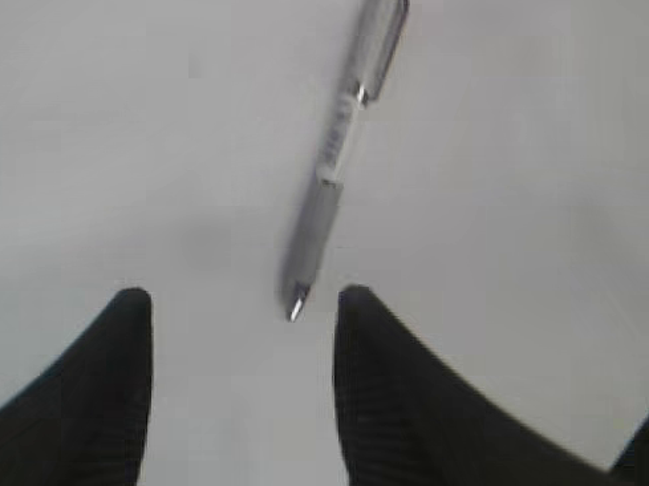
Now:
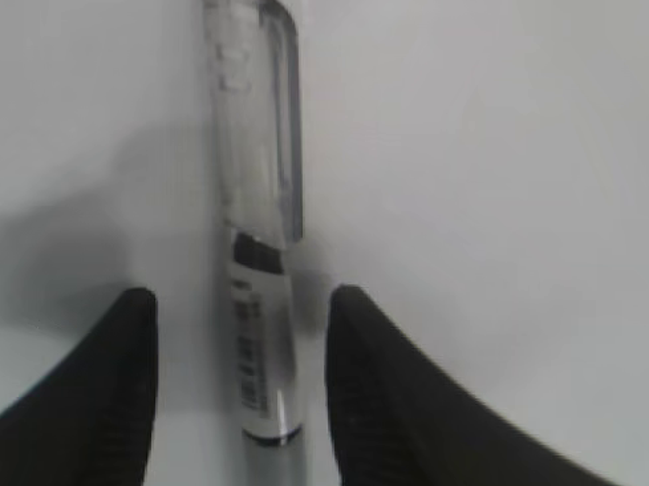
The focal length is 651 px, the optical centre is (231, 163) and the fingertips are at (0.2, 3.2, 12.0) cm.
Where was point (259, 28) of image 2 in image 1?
out of view
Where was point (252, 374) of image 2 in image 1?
[333, 148]
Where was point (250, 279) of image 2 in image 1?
[351, 101]
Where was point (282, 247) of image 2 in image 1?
[369, 94]
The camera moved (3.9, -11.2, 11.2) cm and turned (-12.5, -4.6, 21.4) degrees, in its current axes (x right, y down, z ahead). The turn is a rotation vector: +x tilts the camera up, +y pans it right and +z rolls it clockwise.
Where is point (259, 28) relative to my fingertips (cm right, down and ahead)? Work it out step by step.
Match in image 1: out of view, so can't triangulate
Depth ~ 10.9 cm
Right of the camera = (x - centre x) * depth / focal length = (259 - 231) * 10.9 / 651 = 0.5 cm
Down from the camera = (y - centre y) * depth / focal length = (28 - 163) * 10.9 / 651 = -2.3 cm
Offset = (right, down, depth) - fingertips = (0.5, -2.3, 10.9) - (0.2, 3.2, 12.0) = (0.3, -5.5, -1.1) cm
Would closing now pinch that exact spot? no
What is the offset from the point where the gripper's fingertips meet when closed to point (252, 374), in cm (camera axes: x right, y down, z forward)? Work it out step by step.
Match in image 1: (333, 148)
Lens distortion: small
Without the rotation = (333, 148) rotated by (12.5, 4.6, -21.4) degrees = (351, -44)
Shift in y = -44 - 374 = -418 px
Pixels from centre = -44 - 163 = -207 px
Depth = (focal length * move down - pixels from centre * move ahead) / shift = (651 * (-11.2) - (-207) * 11.2) / (-418) = (-7291.2 - (-2318.4)) / (-418) = -4972.8 / (-418) = 11.9 cm
Right of the camera = (x - centre x) * depth / focal length = (252 - 231) * 11.9 / 651 = 0.4 cm
Down from the camera = (y - centre y) * depth / focal length = (374 - 163) * 11.9 / 651 = 3.9 cm
Offset = (right, down, depth) - fingertips = (0.4, 3.9, 11.9) - (0.2, 3.2, 12.0) = (0.2, 0.7, -0.1) cm
Would closing now pinch that exact spot? yes
